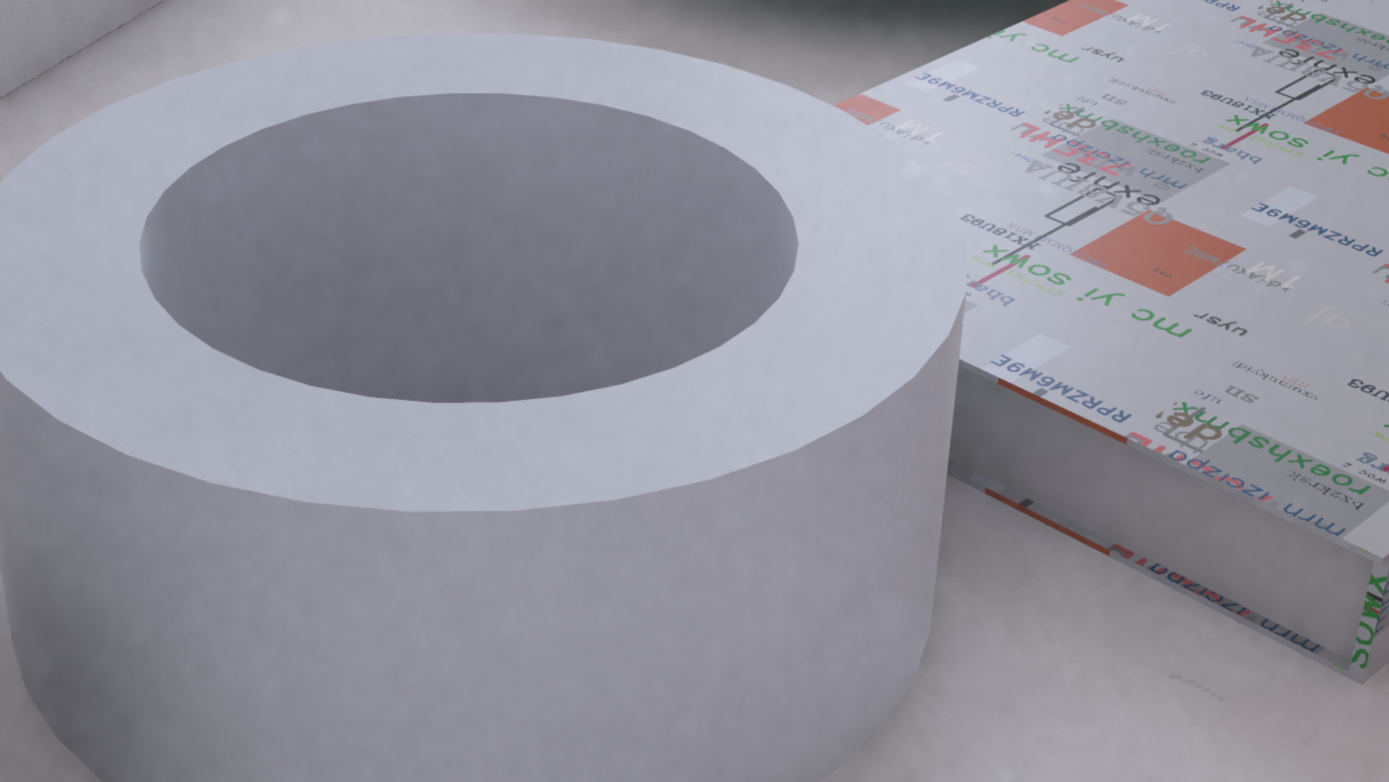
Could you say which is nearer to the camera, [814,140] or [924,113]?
[814,140]

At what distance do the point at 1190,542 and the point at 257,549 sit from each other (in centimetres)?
12.5

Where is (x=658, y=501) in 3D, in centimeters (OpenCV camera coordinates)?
(-0.4, 1.1, 23.1)

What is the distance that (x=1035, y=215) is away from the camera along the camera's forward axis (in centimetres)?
34.8

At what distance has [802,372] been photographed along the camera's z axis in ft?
0.821

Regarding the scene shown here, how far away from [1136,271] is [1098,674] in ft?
0.236

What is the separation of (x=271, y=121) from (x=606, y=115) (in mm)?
43

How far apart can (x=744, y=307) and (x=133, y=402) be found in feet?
0.292

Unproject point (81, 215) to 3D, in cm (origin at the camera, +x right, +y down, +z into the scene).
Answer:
(-7.1, -2.0, 27.5)

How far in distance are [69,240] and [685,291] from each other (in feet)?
0.268

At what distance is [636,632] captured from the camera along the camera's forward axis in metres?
0.239

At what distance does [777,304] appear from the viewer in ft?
0.861

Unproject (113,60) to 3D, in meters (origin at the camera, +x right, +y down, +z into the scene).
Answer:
(-0.105, -0.060, 0.428)

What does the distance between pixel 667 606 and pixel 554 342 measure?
0.094 metres

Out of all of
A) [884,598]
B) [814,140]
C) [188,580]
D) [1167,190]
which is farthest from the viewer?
[1167,190]

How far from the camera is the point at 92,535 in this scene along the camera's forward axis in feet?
0.797

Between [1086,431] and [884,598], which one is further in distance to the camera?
[1086,431]

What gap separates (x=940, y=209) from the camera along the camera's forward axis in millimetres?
283

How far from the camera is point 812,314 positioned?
0.261 meters

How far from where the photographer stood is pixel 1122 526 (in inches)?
12.03

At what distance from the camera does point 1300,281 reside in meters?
0.333

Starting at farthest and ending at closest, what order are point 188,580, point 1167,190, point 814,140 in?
point 1167,190, point 814,140, point 188,580
